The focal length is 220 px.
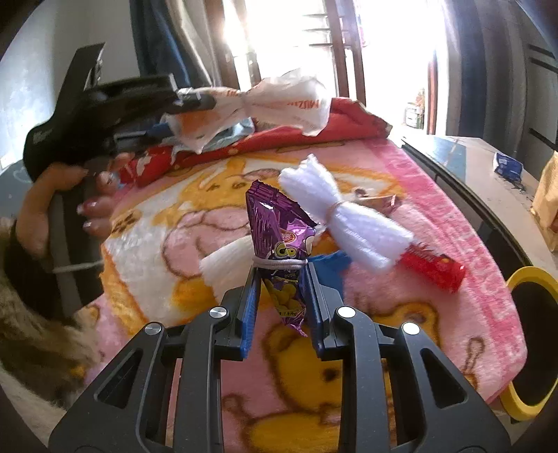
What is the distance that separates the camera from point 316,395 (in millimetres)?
123

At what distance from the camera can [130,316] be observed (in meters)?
0.198

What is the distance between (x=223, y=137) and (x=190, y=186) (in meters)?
0.178

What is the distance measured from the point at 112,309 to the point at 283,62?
1697mm

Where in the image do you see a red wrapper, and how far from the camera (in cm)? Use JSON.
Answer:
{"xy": [435, 270], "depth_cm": 16.4}

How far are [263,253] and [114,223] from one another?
1.512 feet

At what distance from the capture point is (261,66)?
4.194 ft

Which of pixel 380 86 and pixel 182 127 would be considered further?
pixel 380 86

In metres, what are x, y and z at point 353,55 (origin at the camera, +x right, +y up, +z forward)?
(0.557, 1.247, 1.183)

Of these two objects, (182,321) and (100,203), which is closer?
(100,203)

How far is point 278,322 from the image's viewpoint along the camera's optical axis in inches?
7.13

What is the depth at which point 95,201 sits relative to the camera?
0.114 metres

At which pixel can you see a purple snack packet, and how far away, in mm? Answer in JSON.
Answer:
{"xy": [275, 227], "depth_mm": 111}

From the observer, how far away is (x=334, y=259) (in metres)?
0.208

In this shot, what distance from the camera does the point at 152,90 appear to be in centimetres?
11.1

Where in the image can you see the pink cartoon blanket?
(450, 331)

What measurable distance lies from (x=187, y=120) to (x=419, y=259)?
0.271 metres

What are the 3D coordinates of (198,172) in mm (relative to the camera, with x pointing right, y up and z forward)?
(-194, 120, 486)

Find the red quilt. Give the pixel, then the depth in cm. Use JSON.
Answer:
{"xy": [348, 122], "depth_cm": 49.1}

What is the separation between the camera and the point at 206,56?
97.8 centimetres

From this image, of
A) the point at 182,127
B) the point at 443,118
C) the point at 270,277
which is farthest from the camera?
the point at 443,118

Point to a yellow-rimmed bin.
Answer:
[523, 278]
